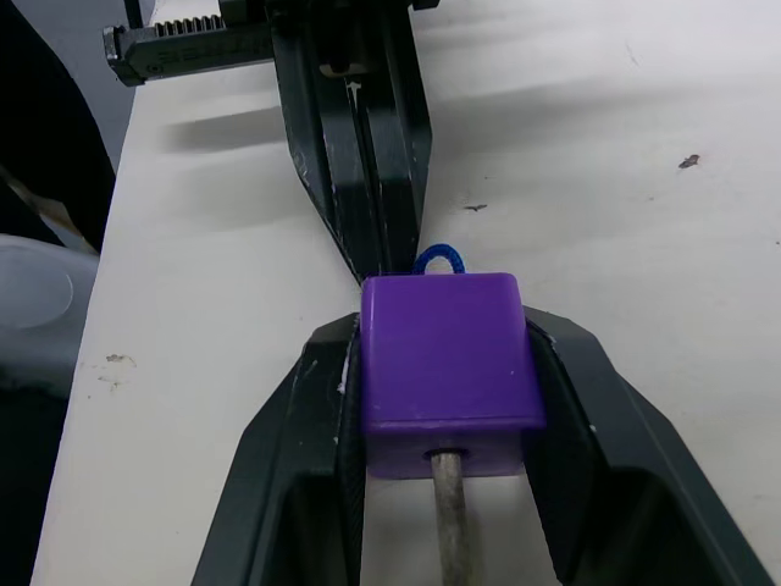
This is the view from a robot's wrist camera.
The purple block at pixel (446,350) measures 1 in across.
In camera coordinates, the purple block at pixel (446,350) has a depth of 3 in.
